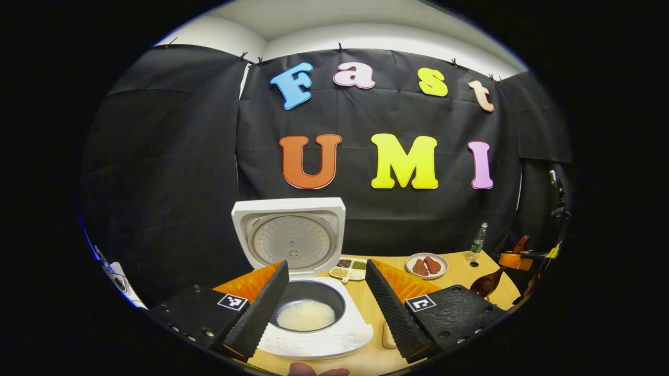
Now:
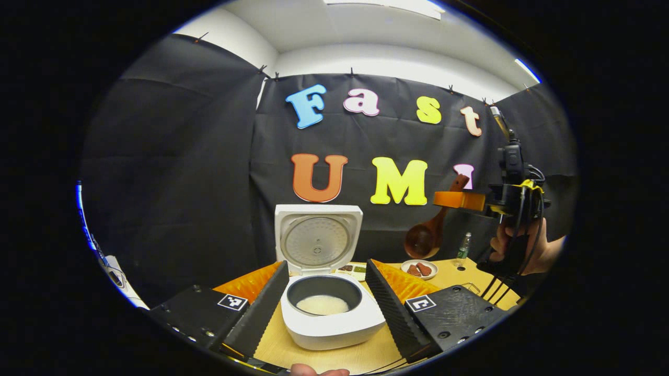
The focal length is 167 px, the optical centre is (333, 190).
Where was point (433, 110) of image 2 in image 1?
[438, 82]
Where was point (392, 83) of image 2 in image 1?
[387, 55]
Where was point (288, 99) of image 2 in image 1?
[273, 81]
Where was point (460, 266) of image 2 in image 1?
[473, 261]
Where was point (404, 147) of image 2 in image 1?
[408, 122]
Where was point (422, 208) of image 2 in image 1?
[433, 192]
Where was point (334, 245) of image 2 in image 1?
[314, 246]
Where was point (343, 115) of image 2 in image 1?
[334, 91]
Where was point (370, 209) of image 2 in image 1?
[371, 195]
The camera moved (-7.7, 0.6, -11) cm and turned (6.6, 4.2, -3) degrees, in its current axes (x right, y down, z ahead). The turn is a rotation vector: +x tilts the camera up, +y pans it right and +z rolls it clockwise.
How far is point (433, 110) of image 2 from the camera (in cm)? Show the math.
In image 1: (438, 82)
Lens distortion: too large to triangulate
Estimated depth ~ 78.8 cm
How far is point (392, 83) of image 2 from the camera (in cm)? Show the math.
In image 1: (387, 55)
Lens distortion: too large to triangulate
Estimated depth ~ 81.7 cm
